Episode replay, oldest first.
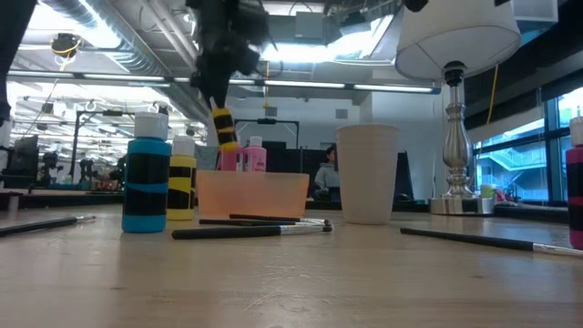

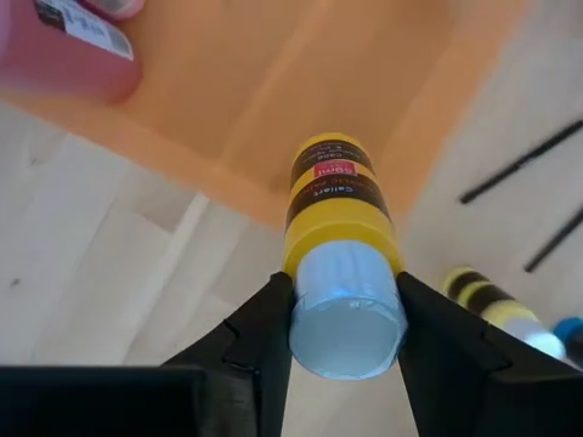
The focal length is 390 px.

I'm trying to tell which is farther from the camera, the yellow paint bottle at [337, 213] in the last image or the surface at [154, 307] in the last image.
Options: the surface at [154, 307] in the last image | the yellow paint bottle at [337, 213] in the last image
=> the surface at [154, 307] in the last image
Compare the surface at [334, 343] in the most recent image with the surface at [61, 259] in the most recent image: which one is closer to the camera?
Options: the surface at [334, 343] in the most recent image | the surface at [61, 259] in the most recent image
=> the surface at [334, 343] in the most recent image
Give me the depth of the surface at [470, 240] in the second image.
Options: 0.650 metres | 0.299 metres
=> 0.299 metres
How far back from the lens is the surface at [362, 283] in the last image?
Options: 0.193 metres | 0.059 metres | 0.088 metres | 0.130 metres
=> 0.088 metres
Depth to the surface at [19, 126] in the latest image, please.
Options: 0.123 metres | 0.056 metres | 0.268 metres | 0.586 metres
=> 0.268 metres
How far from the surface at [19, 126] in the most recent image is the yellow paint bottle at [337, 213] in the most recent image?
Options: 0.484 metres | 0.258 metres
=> 0.258 metres
